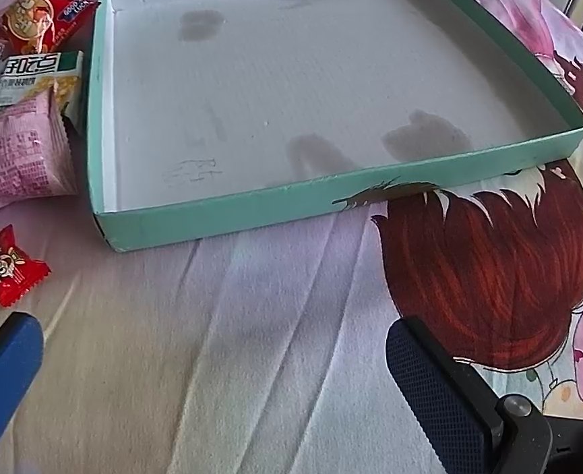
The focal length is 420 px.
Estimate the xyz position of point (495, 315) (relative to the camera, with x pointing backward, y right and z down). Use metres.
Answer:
(-0.172, 0.094, 0.037)

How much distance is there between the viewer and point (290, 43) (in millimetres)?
258

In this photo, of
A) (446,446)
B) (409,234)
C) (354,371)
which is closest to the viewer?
(446,446)

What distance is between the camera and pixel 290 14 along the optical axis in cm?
27.8

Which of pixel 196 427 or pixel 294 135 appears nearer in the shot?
pixel 196 427

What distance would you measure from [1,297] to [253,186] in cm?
12.7

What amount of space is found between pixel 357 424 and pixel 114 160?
0.546 feet

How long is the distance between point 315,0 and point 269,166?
18.3 centimetres

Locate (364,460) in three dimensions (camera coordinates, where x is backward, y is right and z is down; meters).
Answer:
(-0.138, 0.030, 0.083)

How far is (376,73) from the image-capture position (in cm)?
24.9

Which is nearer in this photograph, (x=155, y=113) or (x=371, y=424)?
(x=371, y=424)

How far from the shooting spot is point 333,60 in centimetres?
25.2

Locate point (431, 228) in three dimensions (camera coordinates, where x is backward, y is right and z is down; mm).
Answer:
(-193, 68, -3)

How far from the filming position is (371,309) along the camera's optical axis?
0.170 metres

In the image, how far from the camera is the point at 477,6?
0.276 meters

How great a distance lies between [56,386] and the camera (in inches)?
5.41

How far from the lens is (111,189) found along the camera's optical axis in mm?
181

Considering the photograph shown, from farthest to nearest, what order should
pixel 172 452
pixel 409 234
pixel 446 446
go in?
pixel 409 234 → pixel 172 452 → pixel 446 446

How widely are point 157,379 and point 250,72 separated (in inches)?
7.18

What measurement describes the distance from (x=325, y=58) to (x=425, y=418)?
0.225 meters

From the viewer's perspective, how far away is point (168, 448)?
0.436ft

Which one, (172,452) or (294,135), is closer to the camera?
(172,452)

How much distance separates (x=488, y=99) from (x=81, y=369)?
0.920ft
